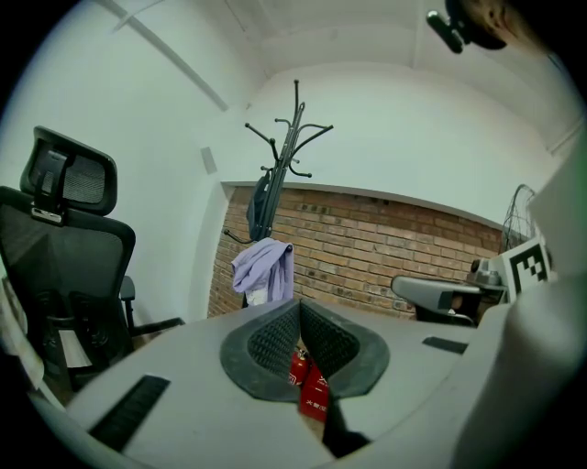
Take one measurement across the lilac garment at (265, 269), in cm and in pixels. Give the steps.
Real span: about 18.4 cm
Edges: (233, 269), (293, 269)
Span in pixels = 293 - 233 = 60 px
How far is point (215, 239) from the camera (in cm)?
113.2
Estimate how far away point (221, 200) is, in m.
1.126
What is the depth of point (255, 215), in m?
0.496
